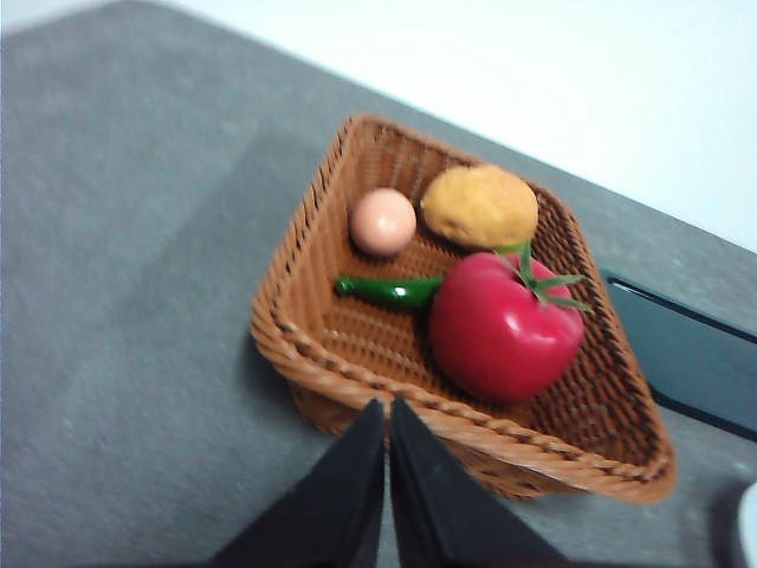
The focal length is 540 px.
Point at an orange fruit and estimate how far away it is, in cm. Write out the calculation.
Position in the image: (479, 205)
Edges: (420, 200), (538, 213)
Apparent span = √((538 - 420)² + (213 - 200)²) = 119 px
Physical span ≈ 8.9 cm
Distance from the camera = focal length · physical span / apparent span = 540 · 8.9 / 119 = 40.4 cm
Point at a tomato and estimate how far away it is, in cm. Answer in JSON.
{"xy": [504, 324], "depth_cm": 25.3}
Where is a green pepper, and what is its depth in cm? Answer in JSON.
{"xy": [389, 290], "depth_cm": 31.5}
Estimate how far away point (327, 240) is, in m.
0.30
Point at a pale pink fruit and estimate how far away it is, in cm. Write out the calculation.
Position in the image: (385, 223)
Edges: (383, 188), (383, 257)
Apparent span = 257 - 188 = 69 px
Physical span ≈ 4.6 cm
Distance from the camera = focal length · physical span / apparent span = 540 · 4.6 / 69 = 36.0 cm
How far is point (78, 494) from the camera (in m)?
0.19
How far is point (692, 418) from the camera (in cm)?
39.6
